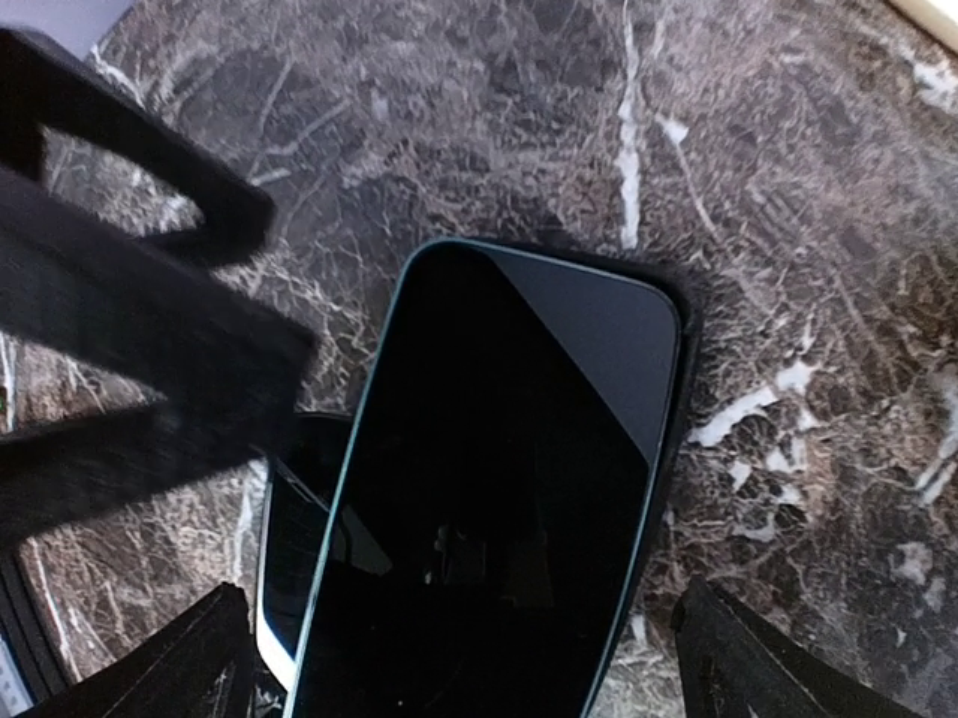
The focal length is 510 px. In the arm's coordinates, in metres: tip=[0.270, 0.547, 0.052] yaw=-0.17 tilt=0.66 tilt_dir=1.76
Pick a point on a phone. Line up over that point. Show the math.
Phone: pixel (514, 437)
Where the gripper would land: (492, 590)
Error right in the image ≈ 0.006 m
Error up in the image ≈ 0.038 m
Image right, in the arm's axes = (cos(yaw), sin(yaw)) = (cos(-0.17), sin(-0.17)) = (0.986, -0.169)
Image up, in the arm's axes = (-sin(yaw), cos(yaw)) = (0.169, 0.986)
Move = error right * image right + error up * image up = 0.006 * (0.986, -0.169) + 0.038 * (0.169, 0.986) = (0.012, 0.036) m
Target = tip + move = (0.270, 0.547) + (0.012, 0.036) = (0.282, 0.583) m
Length of the move = sqrt(0.012^2 + 0.036^2) = 0.038 m
Lined up already (within 0.02 m)? 0.038 >= 0.02, so no
